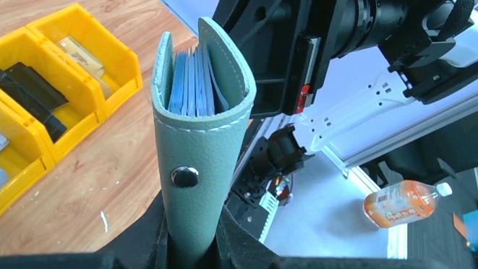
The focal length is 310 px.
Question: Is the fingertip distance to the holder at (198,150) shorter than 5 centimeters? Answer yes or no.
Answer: no

